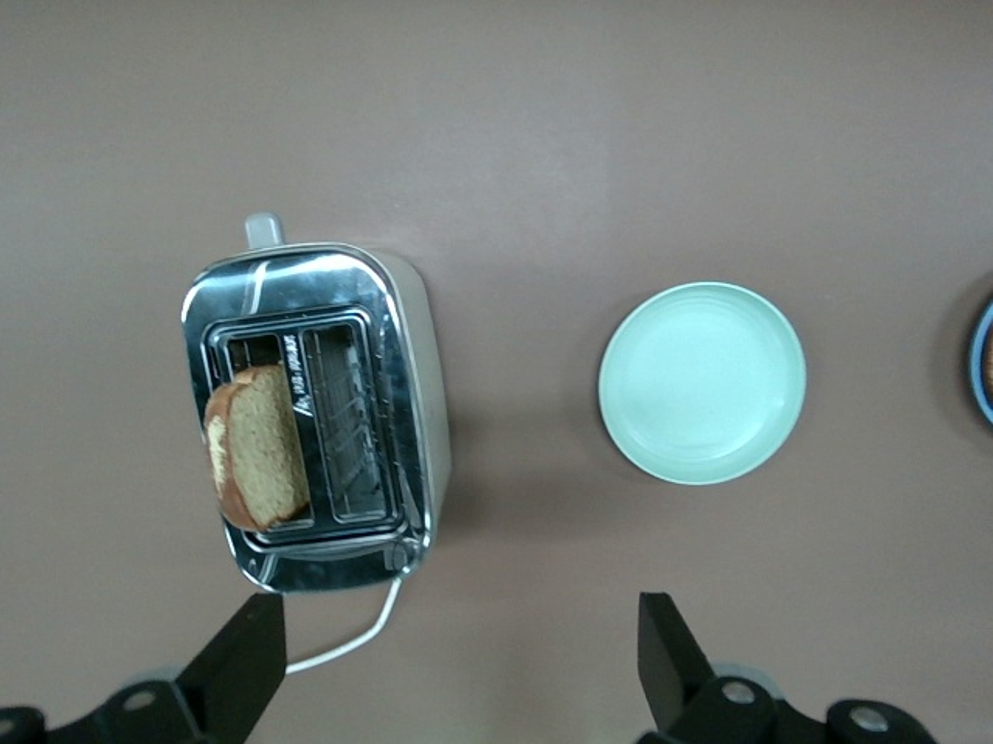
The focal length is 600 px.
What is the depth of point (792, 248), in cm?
57.6
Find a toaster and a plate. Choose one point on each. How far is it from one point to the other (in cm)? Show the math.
Toaster: at (329, 310), depth ≈ 40.5 cm
Plate: at (705, 368), depth ≈ 59.1 cm
Gap in the image plane ≈ 31.8 cm
Depth gap = 59.1 - 40.5 = 18.6 cm
Straight-line distance = √(gap in the image plane² + depth gap²) = √(31.8² + 18.6²) = 36.8 cm
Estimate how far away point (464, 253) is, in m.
0.575
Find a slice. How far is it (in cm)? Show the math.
Pixel: (253, 440)
Edges: (240, 373), (269, 528)
Apparent size = √((269 - 240)² + (528 - 373)²) = 158 px
Actual size ≈ 10.7 cm
Depth = focal length · actual size / apparent size = 600 · 10.7 / 158 = 40.6 cm
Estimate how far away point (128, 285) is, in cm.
57.9
